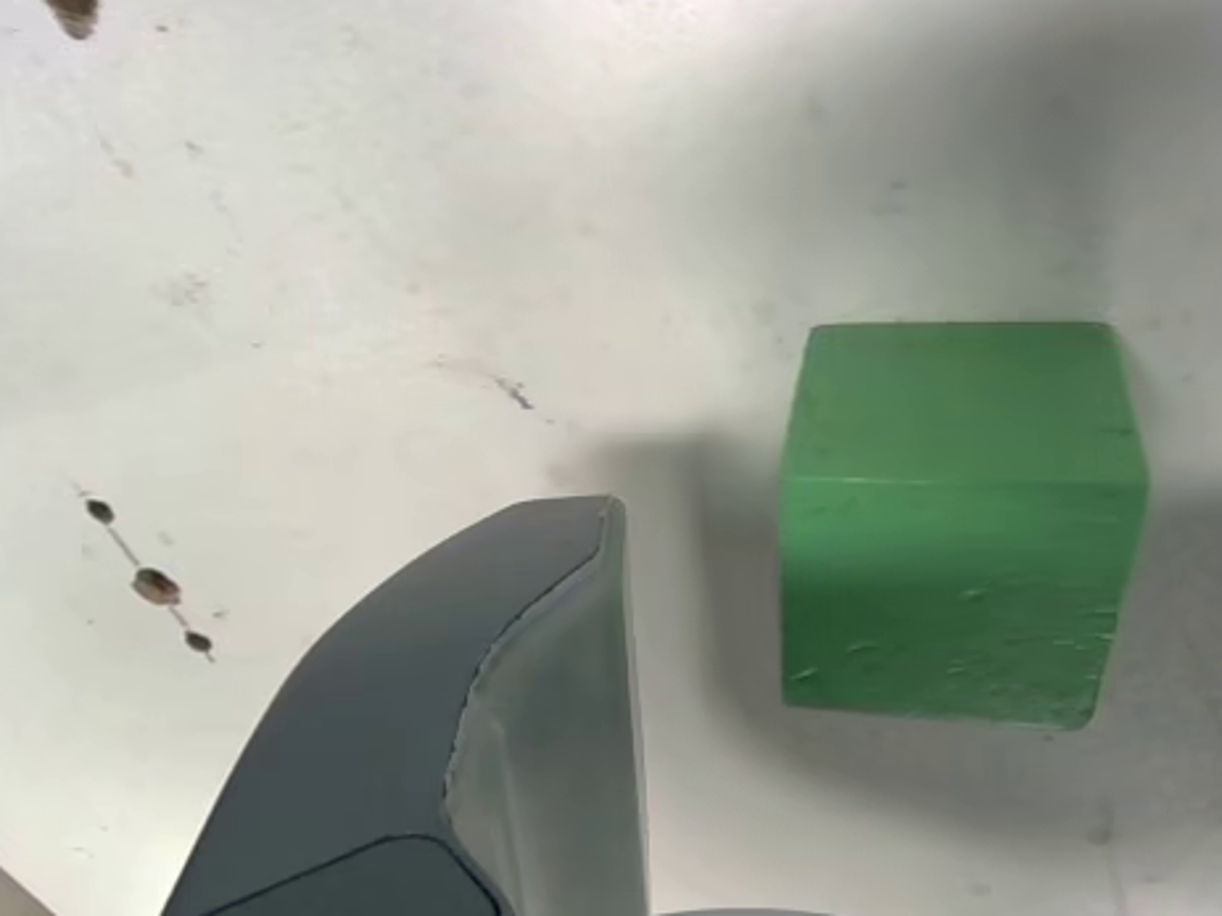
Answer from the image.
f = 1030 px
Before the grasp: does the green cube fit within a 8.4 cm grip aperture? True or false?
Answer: true
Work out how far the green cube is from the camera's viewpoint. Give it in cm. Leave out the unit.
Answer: 11.9
